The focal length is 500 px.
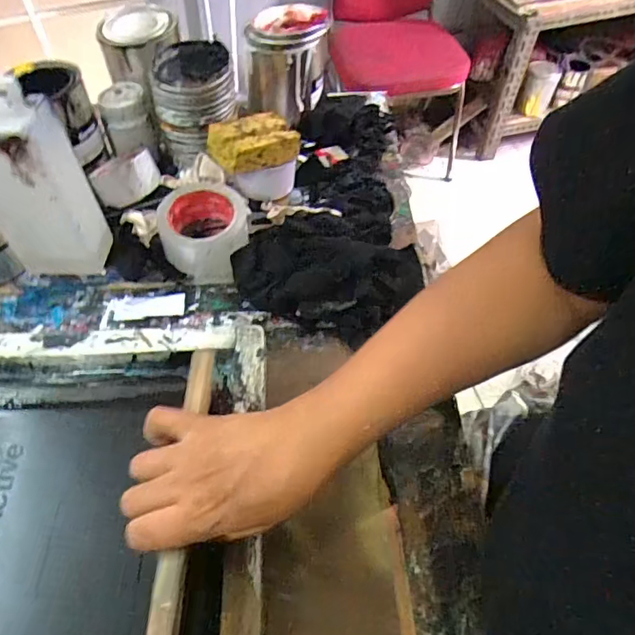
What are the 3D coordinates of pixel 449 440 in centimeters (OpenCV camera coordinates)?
(11.5, 11.1, 47.5)

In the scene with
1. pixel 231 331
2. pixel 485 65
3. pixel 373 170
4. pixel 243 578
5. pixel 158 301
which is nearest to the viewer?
pixel 243 578

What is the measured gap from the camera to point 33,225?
0.514 meters

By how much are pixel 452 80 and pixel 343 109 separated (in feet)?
3.570

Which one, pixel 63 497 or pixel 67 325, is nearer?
pixel 63 497

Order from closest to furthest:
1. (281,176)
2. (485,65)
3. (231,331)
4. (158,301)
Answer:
1. (231,331)
2. (158,301)
3. (281,176)
4. (485,65)

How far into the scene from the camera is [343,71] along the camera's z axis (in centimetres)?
171.1

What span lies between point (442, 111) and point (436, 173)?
233 millimetres

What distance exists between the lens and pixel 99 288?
570mm

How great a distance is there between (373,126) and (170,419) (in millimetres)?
552

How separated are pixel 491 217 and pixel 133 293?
184.5cm

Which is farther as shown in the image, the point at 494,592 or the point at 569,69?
the point at 569,69

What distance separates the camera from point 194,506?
0.317m

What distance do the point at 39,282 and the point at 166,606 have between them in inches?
16.65

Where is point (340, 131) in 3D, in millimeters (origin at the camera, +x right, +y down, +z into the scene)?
(27, -269, 738)

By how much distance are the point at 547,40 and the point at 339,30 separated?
749 mm

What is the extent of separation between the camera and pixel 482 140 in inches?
82.66

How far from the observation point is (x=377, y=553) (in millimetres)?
530

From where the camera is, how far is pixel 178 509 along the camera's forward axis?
315mm

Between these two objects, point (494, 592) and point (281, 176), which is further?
point (281, 176)

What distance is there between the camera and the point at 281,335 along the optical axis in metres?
0.550

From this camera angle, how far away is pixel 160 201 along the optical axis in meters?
0.595

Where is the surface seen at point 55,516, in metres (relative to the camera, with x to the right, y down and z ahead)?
(-0.231, 0.173, 0.418)
